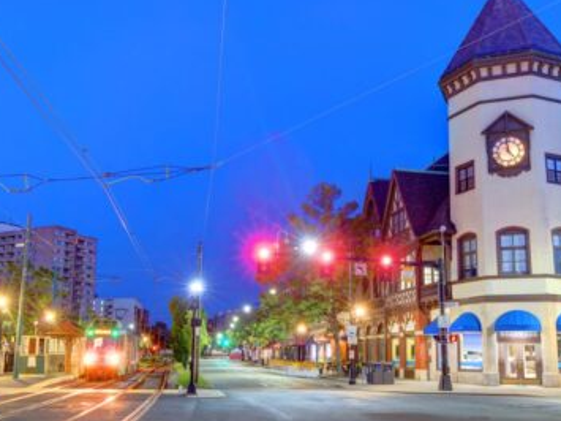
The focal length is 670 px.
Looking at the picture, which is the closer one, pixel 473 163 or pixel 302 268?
pixel 473 163

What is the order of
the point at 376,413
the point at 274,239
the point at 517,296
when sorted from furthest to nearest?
the point at 517,296 → the point at 274,239 → the point at 376,413

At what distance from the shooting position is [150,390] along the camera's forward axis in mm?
30251

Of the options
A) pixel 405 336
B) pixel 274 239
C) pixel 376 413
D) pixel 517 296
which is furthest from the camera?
pixel 405 336

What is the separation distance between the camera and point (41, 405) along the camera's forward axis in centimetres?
2108

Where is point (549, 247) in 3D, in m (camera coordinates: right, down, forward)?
(14.53, 2.02, 36.03)

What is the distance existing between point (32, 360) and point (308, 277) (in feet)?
64.5

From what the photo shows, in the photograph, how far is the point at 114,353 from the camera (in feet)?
134

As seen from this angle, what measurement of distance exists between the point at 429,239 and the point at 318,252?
7.16 metres

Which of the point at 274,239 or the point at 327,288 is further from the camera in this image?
the point at 327,288

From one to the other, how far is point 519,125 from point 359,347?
2447 centimetres

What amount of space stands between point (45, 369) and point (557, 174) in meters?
34.6

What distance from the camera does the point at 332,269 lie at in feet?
155

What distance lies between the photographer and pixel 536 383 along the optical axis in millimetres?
34837

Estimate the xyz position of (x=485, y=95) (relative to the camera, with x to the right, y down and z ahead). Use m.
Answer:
(11.65, -6.47, 38.19)

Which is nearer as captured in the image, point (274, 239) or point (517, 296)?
point (274, 239)

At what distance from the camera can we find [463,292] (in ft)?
124

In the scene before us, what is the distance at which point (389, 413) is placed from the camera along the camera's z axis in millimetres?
19275

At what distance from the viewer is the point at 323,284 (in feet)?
157

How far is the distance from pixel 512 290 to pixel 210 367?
151 ft

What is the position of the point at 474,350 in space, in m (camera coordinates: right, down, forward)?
(10.91, 7.85, 37.14)

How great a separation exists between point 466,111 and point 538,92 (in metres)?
3.99

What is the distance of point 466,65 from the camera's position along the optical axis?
38.6m
